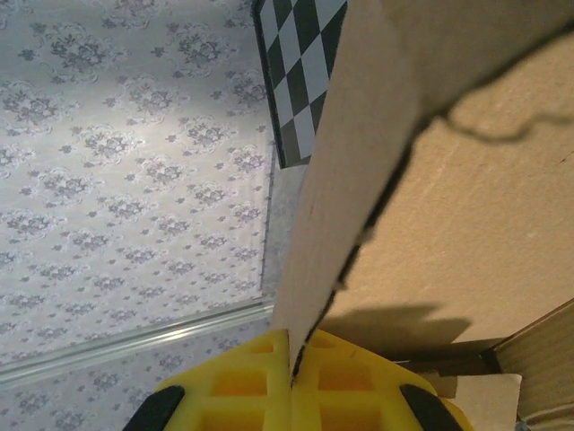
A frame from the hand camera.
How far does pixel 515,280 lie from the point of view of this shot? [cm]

14.3

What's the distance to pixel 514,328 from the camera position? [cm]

18.5

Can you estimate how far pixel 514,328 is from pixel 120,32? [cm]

44.0

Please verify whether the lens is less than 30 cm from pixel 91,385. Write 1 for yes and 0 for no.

0

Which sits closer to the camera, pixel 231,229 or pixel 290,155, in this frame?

pixel 290,155

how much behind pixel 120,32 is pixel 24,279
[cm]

18.9

